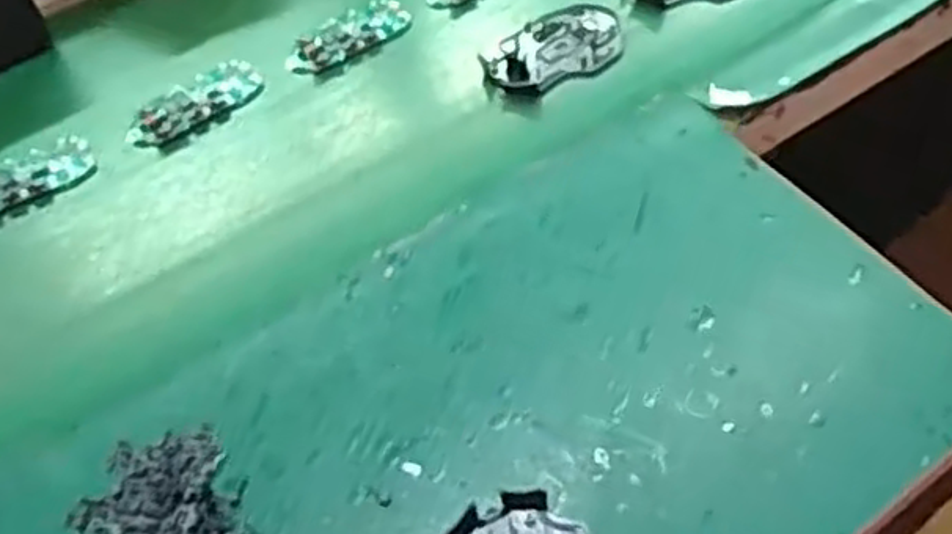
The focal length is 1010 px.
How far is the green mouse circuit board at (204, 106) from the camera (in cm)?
74.0
